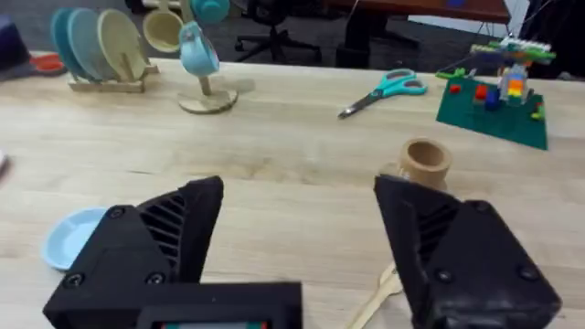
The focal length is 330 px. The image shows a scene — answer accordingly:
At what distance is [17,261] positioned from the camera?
35.4cm

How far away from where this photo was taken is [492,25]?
2.75 meters

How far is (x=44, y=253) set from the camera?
0.35 metres

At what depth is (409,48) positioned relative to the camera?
8.654 ft

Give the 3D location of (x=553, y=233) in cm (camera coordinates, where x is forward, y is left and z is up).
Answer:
(38.9, -29.9, -8.6)

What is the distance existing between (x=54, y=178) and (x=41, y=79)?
286 millimetres

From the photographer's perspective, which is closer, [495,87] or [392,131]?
[392,131]

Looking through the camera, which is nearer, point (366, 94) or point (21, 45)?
point (366, 94)

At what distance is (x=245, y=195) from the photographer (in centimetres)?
42.3

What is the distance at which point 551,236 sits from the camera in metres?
0.39

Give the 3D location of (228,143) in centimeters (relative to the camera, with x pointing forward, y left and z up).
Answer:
(49.4, 10.0, 2.5)

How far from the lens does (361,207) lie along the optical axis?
1.350 feet

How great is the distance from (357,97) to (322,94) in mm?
63

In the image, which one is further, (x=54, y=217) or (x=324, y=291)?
(x=54, y=217)

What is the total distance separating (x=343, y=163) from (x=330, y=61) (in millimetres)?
2108

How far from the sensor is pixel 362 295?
13.12 inches

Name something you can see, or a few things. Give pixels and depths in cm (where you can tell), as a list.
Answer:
- tan ribbed container (425,162)
- fork (379,297): 32.8 cm

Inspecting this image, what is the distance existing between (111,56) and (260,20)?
1597 millimetres
